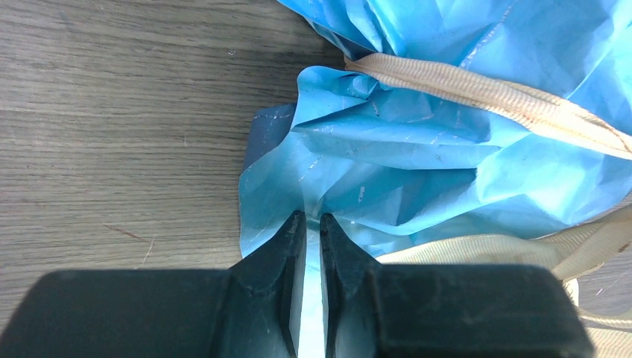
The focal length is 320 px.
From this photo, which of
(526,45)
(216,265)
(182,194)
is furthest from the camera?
(216,265)

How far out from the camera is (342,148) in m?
0.125

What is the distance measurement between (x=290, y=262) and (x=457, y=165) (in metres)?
0.076

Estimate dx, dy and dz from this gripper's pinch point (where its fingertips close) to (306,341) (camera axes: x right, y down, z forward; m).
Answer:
(-0.003, 0.077, 0.041)

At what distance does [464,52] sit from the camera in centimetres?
11.1

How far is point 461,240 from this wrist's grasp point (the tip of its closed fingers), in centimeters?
8.3

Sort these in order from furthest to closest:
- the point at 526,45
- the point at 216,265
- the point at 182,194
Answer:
the point at 216,265 → the point at 182,194 → the point at 526,45

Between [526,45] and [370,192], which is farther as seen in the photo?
[370,192]

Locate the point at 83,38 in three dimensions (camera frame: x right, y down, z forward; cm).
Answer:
(-6.9, -4.2, 9.4)

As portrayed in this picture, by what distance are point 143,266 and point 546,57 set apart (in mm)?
168

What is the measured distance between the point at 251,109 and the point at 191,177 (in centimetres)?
3.5

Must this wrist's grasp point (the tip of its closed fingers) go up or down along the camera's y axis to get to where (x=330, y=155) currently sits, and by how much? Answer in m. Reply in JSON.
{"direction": "up", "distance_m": 0.028}

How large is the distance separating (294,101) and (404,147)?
0.045 m

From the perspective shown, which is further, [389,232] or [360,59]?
[389,232]

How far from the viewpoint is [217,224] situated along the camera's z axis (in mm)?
138

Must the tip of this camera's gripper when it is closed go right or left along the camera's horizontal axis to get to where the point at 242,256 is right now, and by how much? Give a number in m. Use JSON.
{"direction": "left", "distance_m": 0.031}

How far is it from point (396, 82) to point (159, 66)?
0.080 metres

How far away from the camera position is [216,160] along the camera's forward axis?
0.410 feet

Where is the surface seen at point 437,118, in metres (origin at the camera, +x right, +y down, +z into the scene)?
(0.045, -0.023, 0.119)

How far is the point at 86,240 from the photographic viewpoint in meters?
0.123

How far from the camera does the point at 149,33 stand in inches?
3.89

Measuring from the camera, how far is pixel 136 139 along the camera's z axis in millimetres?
112

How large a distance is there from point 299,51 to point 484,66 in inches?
2.51

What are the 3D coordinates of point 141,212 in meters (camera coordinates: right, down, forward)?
(-0.068, 0.012, 0.125)

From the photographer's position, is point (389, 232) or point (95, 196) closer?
point (95, 196)

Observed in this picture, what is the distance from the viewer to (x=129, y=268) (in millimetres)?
136

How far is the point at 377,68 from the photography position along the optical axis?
113mm
